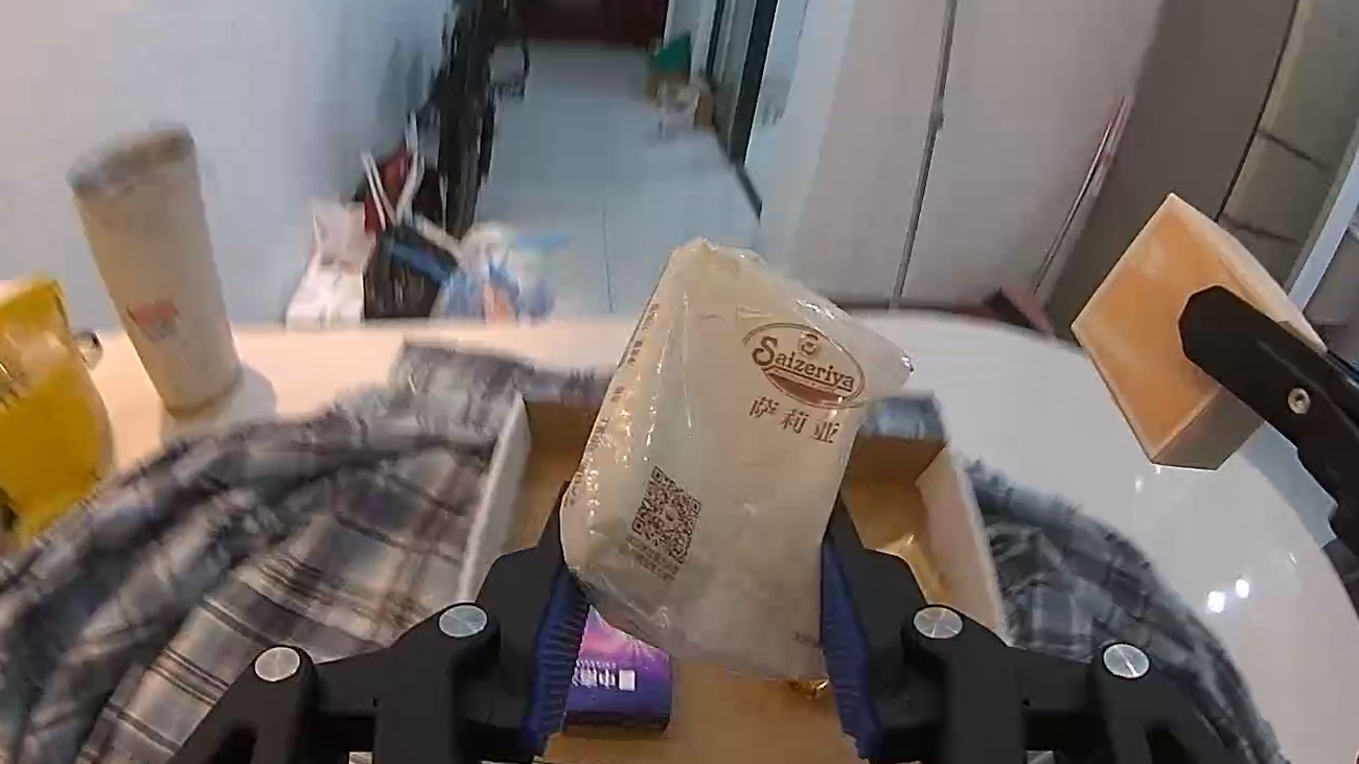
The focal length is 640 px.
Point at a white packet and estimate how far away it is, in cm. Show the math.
Pixel: (743, 385)
Endpoints: (596, 421), (837, 490)
Apparent size = sqrt((837 - 596)^2 + (490 - 421)^2) = 251 px
Physical size ≈ 4.4 cm
Distance from the camera = focal length * physical size / apparent size = 640 * 4.4 / 251 = 11.2 cm
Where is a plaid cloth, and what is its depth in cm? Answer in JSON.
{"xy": [198, 545], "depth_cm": 22.3}
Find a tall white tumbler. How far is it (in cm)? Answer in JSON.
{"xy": [157, 195], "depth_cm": 24.2}
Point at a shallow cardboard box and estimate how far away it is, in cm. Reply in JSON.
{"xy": [738, 728], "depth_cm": 24.8}
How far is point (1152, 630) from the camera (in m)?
0.275
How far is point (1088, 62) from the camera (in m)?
1.407
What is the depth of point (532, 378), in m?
0.407
